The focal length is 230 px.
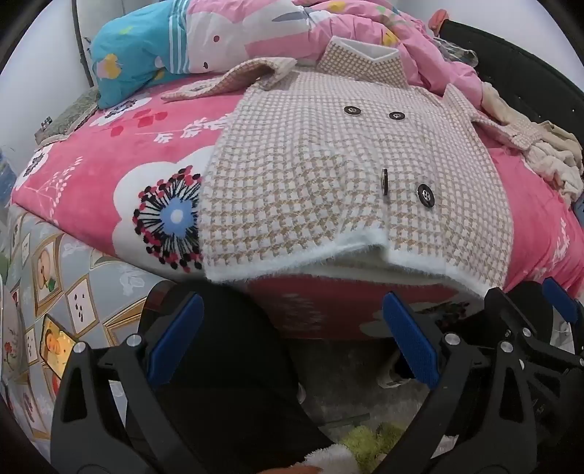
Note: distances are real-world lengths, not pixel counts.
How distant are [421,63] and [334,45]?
275mm

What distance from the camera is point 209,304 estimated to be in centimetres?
21.9

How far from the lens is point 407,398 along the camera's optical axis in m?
0.487

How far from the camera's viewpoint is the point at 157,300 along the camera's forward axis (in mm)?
192

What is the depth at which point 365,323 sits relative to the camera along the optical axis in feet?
1.178

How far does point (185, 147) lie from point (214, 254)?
7.12 inches

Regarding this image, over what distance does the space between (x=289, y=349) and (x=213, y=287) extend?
1.508ft

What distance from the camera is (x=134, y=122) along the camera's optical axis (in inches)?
14.27

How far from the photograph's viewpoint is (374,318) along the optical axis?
0.329 m

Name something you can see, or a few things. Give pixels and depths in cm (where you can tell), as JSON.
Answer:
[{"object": "beige-and-white houndstooth coat", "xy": [328, 175], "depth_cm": 22.0}, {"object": "blue pillow", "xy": [138, 54]}]

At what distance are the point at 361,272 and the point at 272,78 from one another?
0.391 m

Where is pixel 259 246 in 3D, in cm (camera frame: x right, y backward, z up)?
(-3.2, -21.1, -1.3)

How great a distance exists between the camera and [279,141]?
0.262 m

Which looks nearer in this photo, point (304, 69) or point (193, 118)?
point (193, 118)

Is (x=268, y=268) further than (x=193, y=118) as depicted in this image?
No

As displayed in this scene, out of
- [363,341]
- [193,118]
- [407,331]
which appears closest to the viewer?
[407,331]

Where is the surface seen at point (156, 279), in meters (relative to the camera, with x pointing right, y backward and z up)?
(-0.151, -0.210, -0.052)

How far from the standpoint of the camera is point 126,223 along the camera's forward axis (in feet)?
0.748
